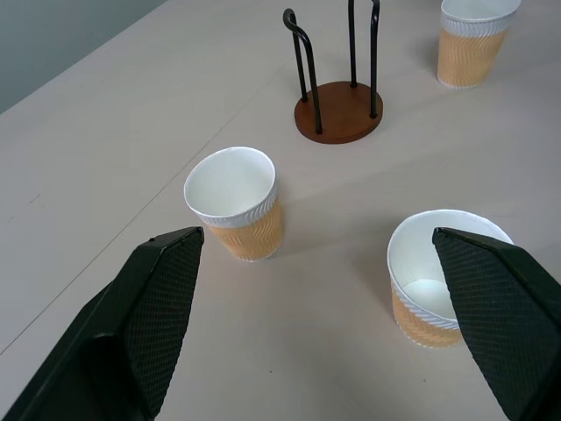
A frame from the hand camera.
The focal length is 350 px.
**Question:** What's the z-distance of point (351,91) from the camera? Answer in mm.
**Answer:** 429 millimetres.

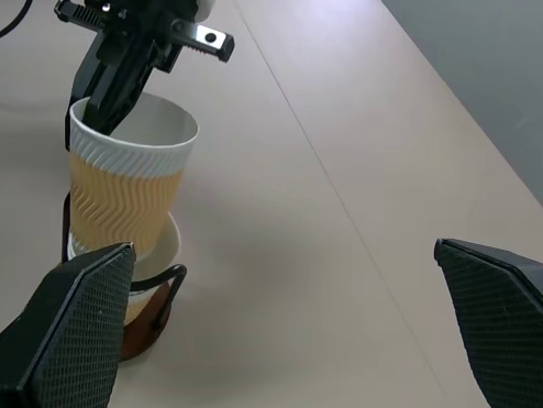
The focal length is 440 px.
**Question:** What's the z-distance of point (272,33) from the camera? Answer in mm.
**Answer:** 708 millimetres.

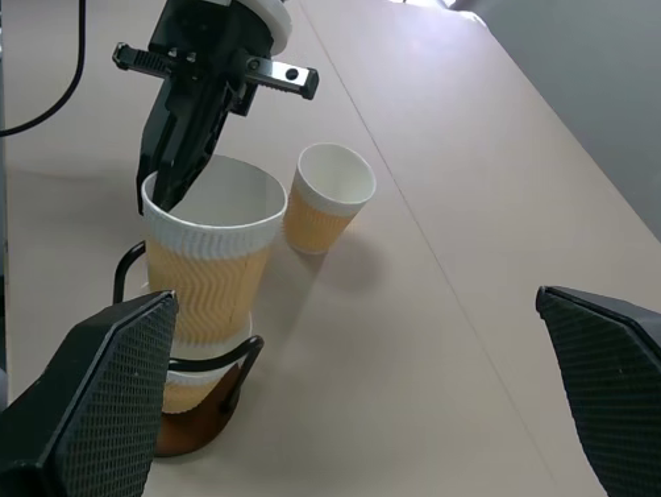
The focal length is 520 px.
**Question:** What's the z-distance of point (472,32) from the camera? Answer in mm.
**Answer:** 949 millimetres.

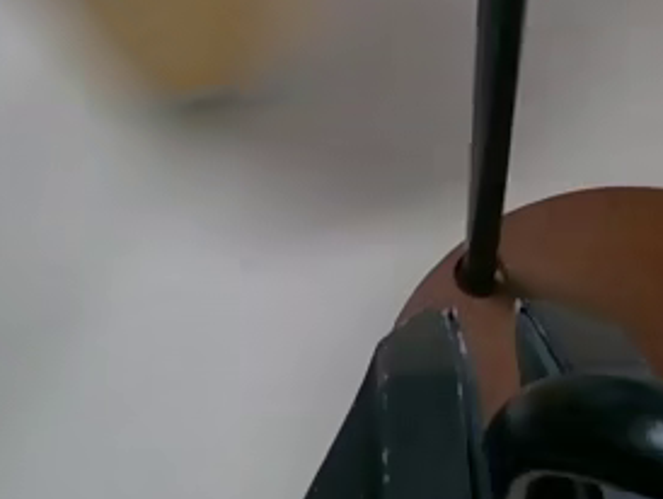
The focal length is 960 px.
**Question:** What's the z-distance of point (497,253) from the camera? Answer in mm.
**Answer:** 140 millimetres.

